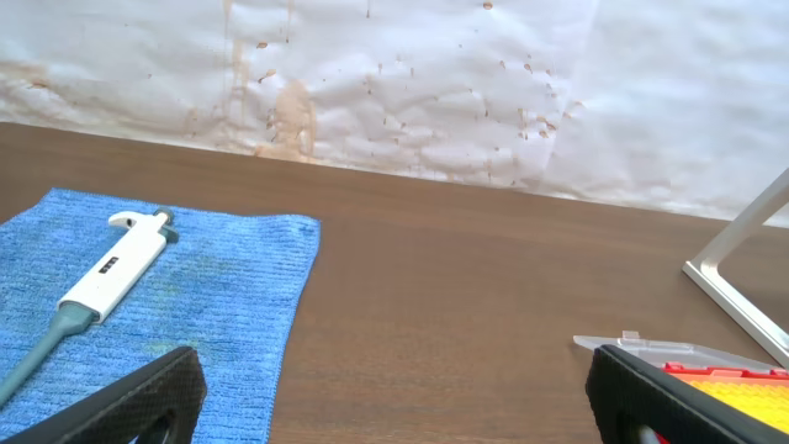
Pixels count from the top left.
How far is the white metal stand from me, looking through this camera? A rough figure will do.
472 mm.
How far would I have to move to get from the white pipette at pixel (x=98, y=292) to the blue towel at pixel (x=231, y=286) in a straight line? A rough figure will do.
97 mm.
